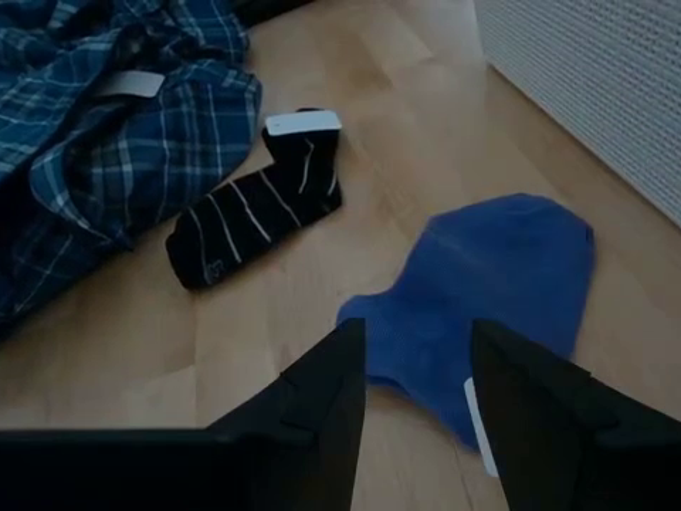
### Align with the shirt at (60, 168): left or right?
Left.

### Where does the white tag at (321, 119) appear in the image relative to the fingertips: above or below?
Above.

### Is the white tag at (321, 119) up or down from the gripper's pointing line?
Up.

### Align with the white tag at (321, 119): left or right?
Left.

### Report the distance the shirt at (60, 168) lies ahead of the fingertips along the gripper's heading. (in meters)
0.153 meters.

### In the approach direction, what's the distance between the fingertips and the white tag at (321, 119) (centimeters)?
24.4 centimeters.

